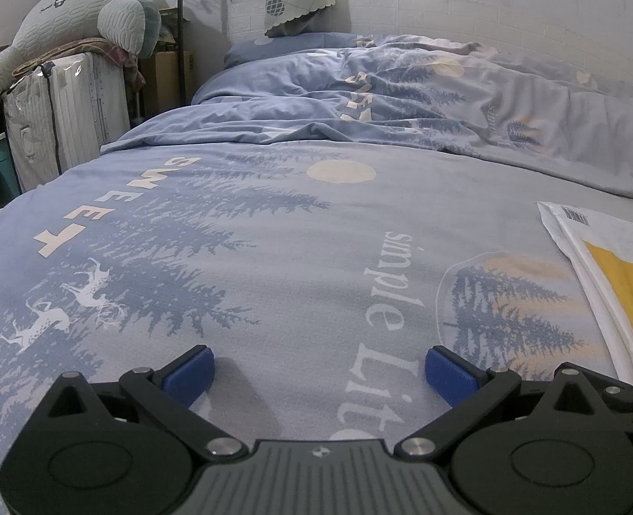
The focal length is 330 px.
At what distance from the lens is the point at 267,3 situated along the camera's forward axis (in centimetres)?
97.2

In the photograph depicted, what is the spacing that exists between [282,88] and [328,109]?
27.8 cm

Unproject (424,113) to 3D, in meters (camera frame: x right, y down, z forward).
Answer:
(0.222, -0.300, 0.611)

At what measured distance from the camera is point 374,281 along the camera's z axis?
19.5 centimetres

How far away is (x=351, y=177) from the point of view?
1.203 feet

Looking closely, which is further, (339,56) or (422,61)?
(339,56)

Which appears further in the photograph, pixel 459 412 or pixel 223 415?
pixel 223 415

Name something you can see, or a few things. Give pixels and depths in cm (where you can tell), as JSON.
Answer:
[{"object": "white wrapped suitcase", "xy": [65, 110], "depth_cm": 66.2}, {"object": "plush toy", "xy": [78, 19]}, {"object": "rumpled blue duvet", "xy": [413, 93], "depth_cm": 66.1}, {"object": "blue printed bedsheet", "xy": [258, 248], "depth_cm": 23.4}]

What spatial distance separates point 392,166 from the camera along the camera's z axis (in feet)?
1.32

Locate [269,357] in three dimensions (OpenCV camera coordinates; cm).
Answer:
(-2.2, 4.7, 15.0)

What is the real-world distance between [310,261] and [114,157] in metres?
0.54

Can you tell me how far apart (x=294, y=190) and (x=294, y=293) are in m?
0.17

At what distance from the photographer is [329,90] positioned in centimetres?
77.0

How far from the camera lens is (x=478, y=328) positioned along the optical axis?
0.530ft

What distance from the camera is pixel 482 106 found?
60.3cm

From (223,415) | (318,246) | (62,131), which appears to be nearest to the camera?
(223,415)

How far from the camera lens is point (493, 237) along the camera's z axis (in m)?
0.25

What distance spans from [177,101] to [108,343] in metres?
1.29
